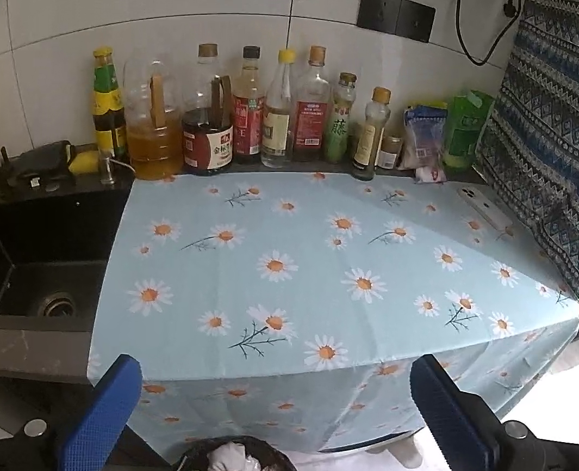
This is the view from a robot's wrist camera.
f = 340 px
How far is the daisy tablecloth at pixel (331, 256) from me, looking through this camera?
Roughly 51.9 centimeters from the viewpoint.
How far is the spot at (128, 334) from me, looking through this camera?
Roughly 37.4 centimeters from the viewpoint.
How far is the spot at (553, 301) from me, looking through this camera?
Roughly 50.0 centimeters from the viewpoint.
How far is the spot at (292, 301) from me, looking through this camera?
Roughly 44.5 centimeters from the viewpoint.
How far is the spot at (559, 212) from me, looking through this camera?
Roughly 54.7 centimeters from the viewpoint.
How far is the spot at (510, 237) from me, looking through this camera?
Roughly 62.9 centimeters from the viewpoint.
